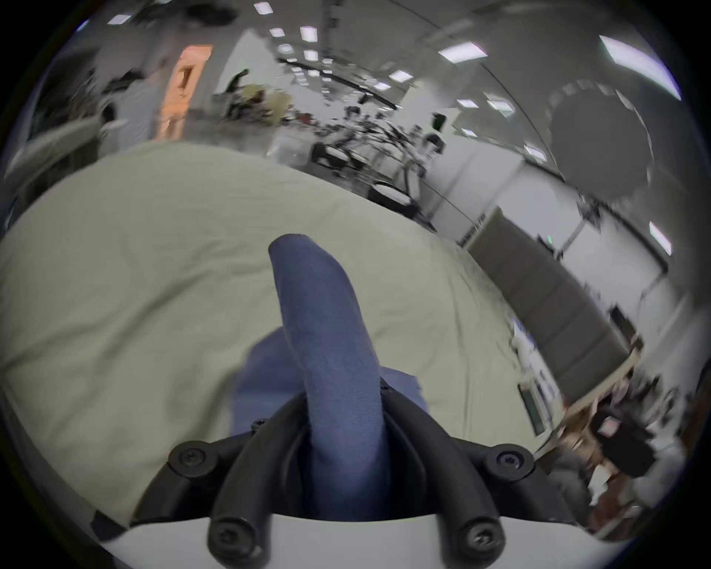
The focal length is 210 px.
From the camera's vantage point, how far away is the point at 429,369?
326 mm

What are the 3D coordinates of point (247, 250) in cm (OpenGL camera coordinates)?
(-19.4, 6.3, -34.3)

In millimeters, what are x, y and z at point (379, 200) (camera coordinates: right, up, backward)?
(294, 1054, -2477)

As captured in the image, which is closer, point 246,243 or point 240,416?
point 240,416

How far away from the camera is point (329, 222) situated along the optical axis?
586 mm

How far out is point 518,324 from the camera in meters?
0.709

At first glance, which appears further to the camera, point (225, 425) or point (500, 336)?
point (500, 336)

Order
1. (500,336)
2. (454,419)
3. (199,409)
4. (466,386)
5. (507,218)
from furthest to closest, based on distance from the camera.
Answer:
1. (507,218)
2. (500,336)
3. (466,386)
4. (454,419)
5. (199,409)

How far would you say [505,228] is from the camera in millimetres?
990

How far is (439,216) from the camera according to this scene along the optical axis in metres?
3.208

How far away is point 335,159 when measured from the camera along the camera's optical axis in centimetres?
330.5

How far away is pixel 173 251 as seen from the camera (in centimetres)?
25.5

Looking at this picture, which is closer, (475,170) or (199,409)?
(199,409)

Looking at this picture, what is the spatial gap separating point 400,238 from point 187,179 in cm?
75.0

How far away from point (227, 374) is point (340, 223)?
0.521m

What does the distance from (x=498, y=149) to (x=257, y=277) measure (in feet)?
11.365

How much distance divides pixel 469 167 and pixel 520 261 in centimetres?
267.0

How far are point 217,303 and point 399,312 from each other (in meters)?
0.318

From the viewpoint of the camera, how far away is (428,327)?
0.415 metres

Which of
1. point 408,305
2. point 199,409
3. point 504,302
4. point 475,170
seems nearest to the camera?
point 199,409

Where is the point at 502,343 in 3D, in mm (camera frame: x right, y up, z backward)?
(447, -175, -525)

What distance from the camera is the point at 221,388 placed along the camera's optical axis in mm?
171

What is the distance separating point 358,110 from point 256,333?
13.349 ft
